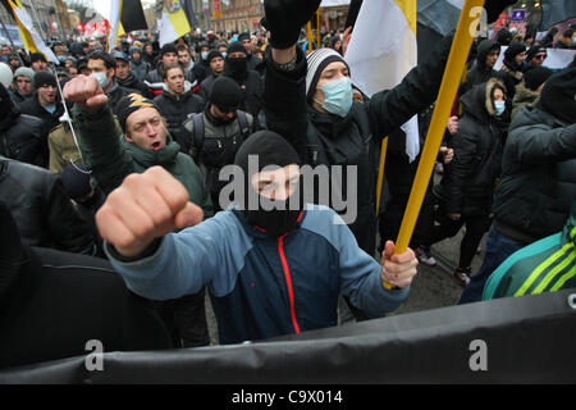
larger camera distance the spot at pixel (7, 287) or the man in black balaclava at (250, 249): the man in black balaclava at (250, 249)
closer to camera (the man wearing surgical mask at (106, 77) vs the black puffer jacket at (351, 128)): the black puffer jacket
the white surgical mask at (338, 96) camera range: 1.65 m
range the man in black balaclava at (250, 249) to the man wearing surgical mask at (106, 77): 2.46 m
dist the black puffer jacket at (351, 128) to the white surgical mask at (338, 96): 0.14 m
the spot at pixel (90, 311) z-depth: 0.96 m
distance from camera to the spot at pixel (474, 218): 2.52 m
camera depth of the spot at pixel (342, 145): 1.67 m
